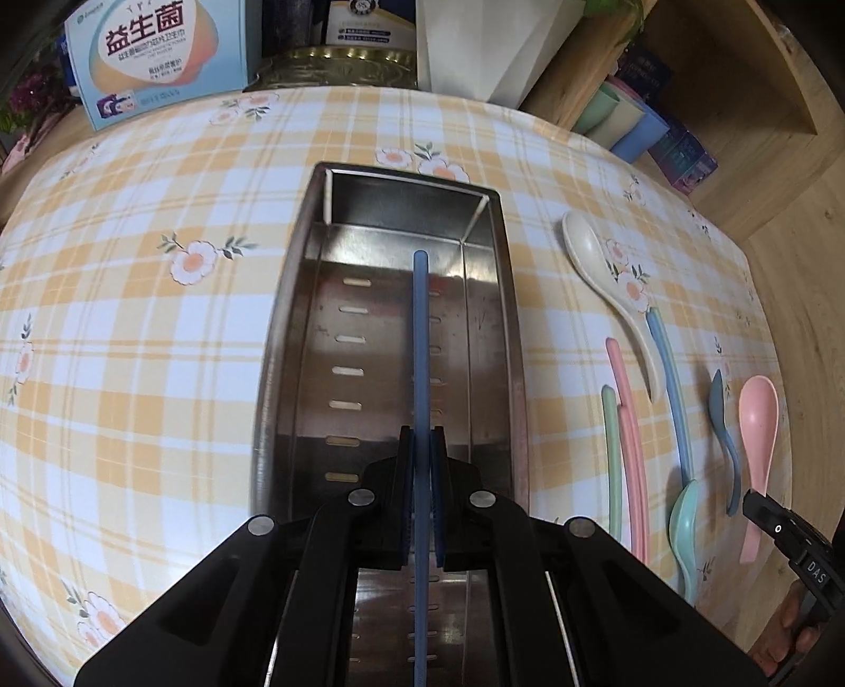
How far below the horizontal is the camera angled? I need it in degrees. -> 65
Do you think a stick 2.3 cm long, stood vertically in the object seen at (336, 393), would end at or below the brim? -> Yes
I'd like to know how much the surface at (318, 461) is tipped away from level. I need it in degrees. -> 2
